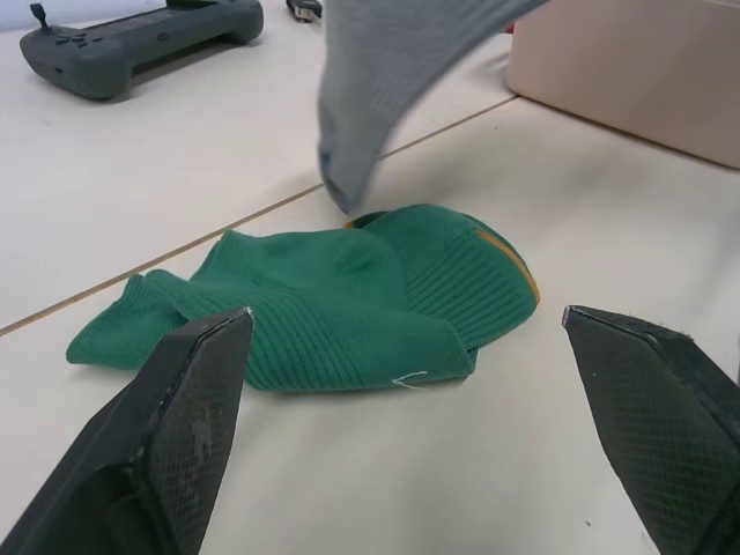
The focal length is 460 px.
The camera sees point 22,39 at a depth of 34.7 cm.
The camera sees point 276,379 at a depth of 16.0 cm.
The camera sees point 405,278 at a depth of 20.5 cm.
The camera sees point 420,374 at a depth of 17.0 cm.
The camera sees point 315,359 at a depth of 16.1 cm.
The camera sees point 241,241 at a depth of 21.4 cm.
